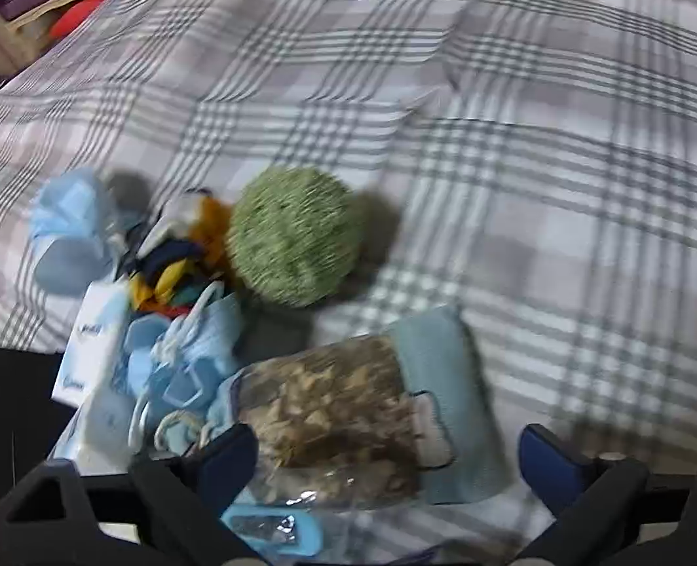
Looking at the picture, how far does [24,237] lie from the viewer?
32.4cm

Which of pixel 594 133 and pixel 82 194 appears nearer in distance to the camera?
pixel 594 133

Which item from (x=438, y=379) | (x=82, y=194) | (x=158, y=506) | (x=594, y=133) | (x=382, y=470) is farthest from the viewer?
(x=82, y=194)

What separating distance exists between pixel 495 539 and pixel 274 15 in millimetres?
402

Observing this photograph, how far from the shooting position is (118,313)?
9.29 inches

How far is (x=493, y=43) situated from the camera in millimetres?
284

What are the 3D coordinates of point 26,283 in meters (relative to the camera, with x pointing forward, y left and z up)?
(0.317, 0.248, 0.004)

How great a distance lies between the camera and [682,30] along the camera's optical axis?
27.4cm

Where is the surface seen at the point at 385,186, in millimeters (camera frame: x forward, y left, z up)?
(247, -18, 49)

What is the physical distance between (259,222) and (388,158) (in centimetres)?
9.0

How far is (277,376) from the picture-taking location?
0.597 feet

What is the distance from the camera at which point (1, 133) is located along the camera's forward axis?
0.439 metres

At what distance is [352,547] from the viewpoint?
0.174 metres

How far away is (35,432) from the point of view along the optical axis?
22.7 cm

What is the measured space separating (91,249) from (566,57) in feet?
1.045

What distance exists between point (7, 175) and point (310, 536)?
0.445 m

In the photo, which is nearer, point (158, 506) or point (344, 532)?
point (158, 506)

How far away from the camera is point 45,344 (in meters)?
0.297

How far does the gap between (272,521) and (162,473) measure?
0.078 m

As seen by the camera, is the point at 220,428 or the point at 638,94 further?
the point at 638,94

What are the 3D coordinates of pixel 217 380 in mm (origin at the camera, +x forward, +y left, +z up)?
(186, 52, -38)

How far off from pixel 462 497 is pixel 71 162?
366mm

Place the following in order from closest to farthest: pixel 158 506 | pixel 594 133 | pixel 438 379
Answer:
pixel 158 506
pixel 438 379
pixel 594 133
